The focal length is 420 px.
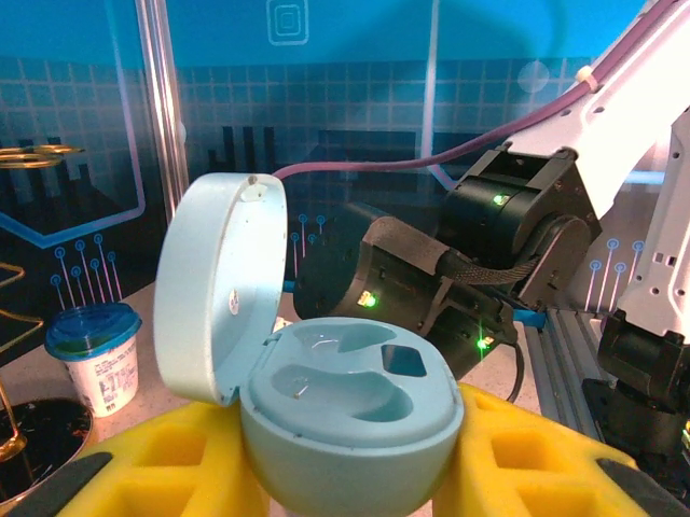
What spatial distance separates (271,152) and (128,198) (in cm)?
27.4

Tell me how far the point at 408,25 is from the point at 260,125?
0.309 m

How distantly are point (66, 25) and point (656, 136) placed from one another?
0.757 m

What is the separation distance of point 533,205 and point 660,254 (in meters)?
0.227

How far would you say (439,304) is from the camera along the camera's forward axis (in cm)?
22.3

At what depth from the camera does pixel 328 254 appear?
222 mm

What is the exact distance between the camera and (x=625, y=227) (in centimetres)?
66.3

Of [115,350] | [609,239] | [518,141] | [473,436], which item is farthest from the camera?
[609,239]

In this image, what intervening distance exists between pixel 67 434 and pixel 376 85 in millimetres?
641

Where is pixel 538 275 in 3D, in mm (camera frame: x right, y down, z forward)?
(101, 9, 218)

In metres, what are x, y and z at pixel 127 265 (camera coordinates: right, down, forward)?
(-0.406, 0.014, 0.780)

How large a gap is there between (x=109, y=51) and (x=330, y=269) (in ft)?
2.317

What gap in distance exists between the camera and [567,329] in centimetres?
66.7

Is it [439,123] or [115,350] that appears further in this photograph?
[439,123]

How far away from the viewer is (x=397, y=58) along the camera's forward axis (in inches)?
26.62

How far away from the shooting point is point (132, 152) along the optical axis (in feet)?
2.493

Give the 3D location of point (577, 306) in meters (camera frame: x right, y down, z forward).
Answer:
(0.405, 0.084, 0.725)

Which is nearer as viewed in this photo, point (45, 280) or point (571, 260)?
point (571, 260)

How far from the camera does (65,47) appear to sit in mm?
620

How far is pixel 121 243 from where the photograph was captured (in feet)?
2.496

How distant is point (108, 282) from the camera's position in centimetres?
74.1

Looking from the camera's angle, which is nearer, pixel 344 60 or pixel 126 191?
pixel 344 60

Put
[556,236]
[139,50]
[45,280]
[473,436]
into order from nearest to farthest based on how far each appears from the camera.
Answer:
[473,436] < [556,236] < [45,280] < [139,50]
